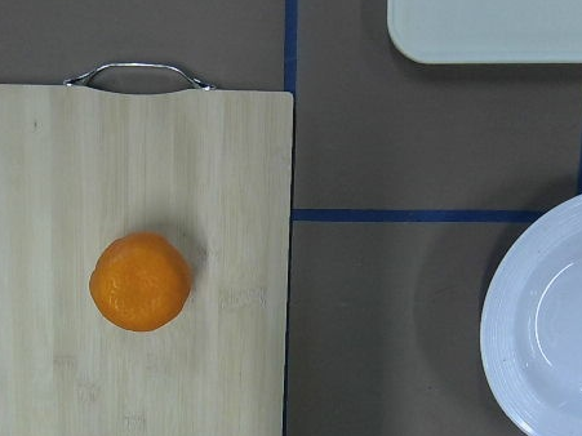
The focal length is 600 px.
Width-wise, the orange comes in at 0.07 m.
